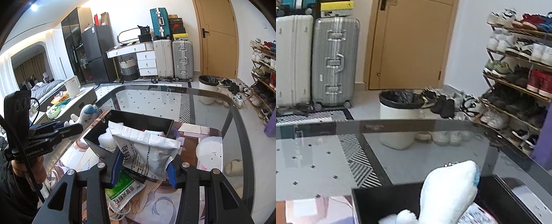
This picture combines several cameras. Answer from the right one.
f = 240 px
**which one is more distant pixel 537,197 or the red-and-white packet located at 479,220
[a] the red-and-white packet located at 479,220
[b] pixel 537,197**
[b] pixel 537,197

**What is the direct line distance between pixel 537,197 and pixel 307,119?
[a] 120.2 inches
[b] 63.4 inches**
[b] 63.4 inches

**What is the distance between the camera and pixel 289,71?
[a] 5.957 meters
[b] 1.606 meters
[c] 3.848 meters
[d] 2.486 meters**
[b] 1.606 meters

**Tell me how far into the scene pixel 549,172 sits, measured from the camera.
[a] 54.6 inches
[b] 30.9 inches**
[a] 54.6 inches

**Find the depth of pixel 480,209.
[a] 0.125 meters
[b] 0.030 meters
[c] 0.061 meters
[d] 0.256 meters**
[d] 0.256 meters

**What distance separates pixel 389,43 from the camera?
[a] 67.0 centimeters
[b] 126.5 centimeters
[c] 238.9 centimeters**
[c] 238.9 centimeters

